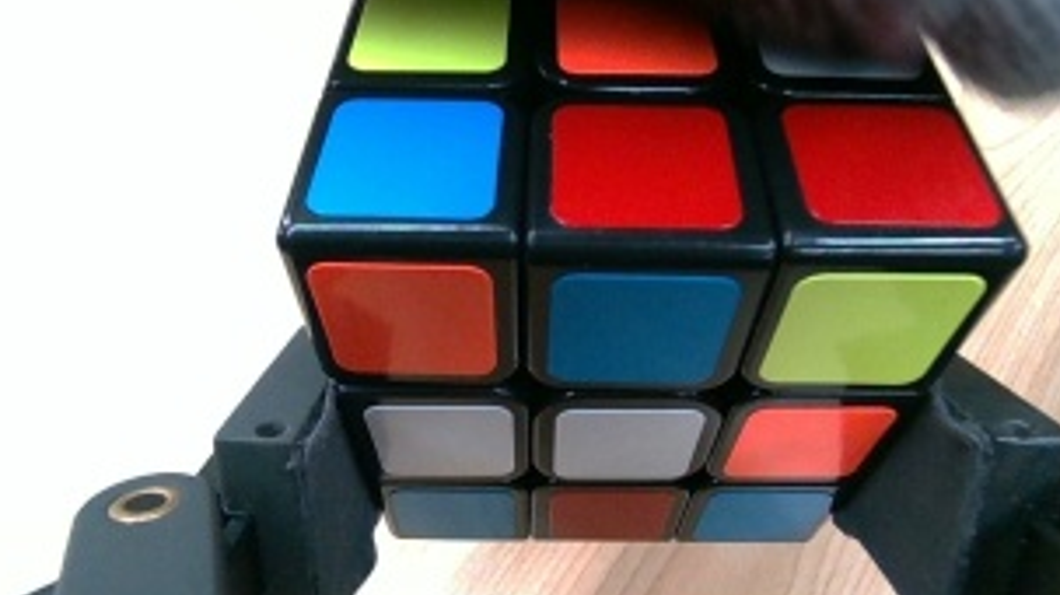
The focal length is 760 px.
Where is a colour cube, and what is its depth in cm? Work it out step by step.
Pixel: (652, 243)
Endpoints: (280, 239), (980, 308)
Size in pixels = √((980 − 280)² + (308 − 239)²) = 703 px
True size ≈ 6.2 cm
Depth = focal length × true size / size in pixels = 760 × 6.2 / 703 = 6.7 cm
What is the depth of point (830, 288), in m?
0.066
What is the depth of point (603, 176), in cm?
6.7
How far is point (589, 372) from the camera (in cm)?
7.7
